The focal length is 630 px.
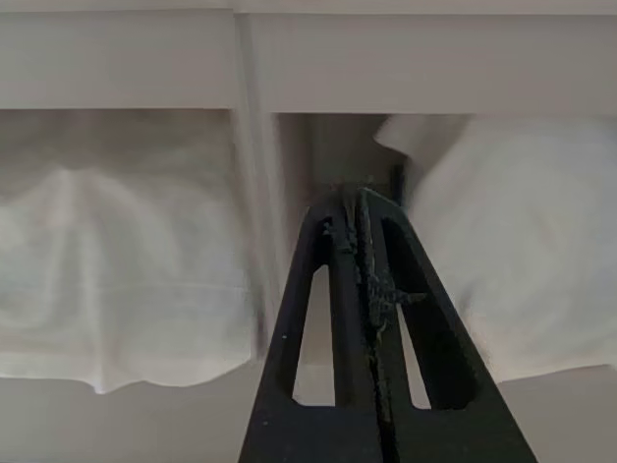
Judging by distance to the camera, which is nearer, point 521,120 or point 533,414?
point 521,120

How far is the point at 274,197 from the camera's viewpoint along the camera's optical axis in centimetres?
59.7

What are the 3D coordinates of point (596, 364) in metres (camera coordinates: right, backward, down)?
(0.351, -0.780, 0.161)

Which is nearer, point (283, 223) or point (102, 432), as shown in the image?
point (283, 223)

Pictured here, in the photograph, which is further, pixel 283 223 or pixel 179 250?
pixel 179 250

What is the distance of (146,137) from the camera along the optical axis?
2.573 feet

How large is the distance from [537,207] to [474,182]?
8.1cm

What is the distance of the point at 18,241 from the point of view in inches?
30.80

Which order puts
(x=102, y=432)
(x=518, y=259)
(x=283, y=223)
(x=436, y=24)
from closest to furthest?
(x=436, y=24)
(x=283, y=223)
(x=518, y=259)
(x=102, y=432)

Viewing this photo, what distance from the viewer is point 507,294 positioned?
2.542 feet

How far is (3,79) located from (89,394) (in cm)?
52.2

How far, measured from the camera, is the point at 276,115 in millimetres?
536

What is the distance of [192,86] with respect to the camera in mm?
510

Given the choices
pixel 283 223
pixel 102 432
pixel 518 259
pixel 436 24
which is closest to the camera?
pixel 436 24

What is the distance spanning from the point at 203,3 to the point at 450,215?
14.75 inches

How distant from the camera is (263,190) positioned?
0.592 metres

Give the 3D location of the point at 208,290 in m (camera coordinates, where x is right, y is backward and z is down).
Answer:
(-0.125, -0.801, 0.073)

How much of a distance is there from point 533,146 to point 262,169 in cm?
28.3

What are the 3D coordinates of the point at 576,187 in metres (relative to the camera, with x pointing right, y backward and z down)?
(0.283, -0.683, -0.047)

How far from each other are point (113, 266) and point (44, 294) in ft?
0.349

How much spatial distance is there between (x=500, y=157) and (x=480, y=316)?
0.216 m

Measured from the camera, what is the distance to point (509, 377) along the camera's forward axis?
0.768 meters

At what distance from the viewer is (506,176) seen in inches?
26.75
